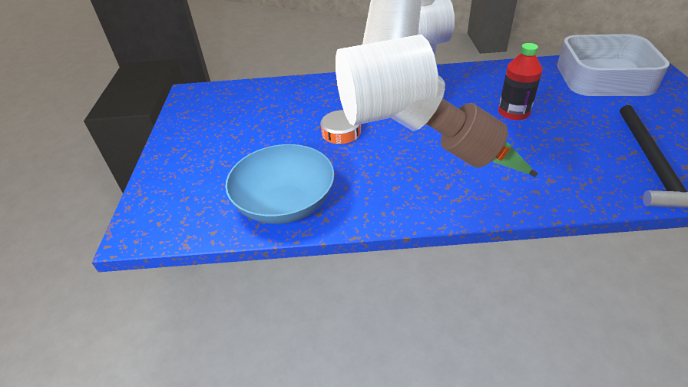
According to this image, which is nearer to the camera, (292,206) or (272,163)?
(292,206)

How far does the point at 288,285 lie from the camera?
179.6 cm

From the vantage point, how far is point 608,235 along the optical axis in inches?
74.52

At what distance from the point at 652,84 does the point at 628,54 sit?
165 mm

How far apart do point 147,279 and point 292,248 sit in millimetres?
1366

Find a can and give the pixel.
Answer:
(339, 128)

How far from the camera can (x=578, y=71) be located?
3.290ft

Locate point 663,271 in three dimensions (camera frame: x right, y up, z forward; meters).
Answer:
(1.259, -0.307, 1.746)

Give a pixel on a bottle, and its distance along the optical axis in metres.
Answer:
[520,84], 0.906 metres

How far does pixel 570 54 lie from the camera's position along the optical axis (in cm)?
103.8

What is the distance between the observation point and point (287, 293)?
69.57 inches

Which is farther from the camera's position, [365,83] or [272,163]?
[272,163]

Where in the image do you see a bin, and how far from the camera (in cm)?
[611,57], 112.4 cm

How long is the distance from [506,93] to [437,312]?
983mm

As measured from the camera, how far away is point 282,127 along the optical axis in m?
0.991

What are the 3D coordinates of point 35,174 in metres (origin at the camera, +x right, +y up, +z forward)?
(-1.682, 0.103, 2.420)

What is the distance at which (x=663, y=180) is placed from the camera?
0.780 m

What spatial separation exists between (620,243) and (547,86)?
114.4 centimetres

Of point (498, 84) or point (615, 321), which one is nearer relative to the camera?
point (498, 84)

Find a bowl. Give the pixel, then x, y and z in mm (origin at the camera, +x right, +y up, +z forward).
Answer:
(280, 183), at (-121, 20, 847)

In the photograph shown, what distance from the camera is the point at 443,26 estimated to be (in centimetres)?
90.6
